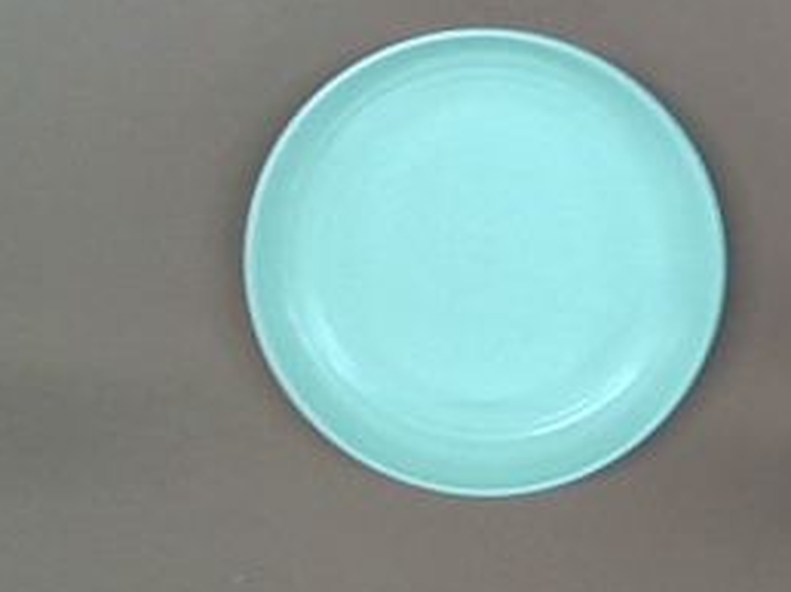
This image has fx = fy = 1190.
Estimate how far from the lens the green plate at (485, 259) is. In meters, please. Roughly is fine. The depth is 0.52 m.
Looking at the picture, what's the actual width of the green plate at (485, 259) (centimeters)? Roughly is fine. Approximately 20 cm.
